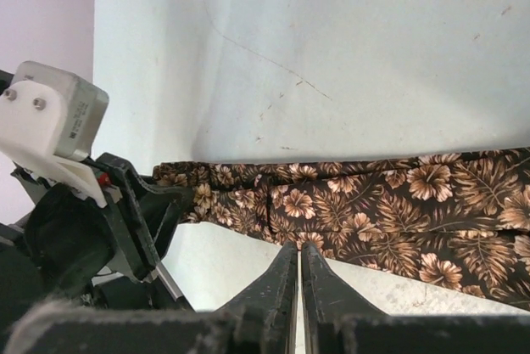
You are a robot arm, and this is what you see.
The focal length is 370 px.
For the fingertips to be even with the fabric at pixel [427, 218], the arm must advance 0.035 m.
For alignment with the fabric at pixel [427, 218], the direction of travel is right.
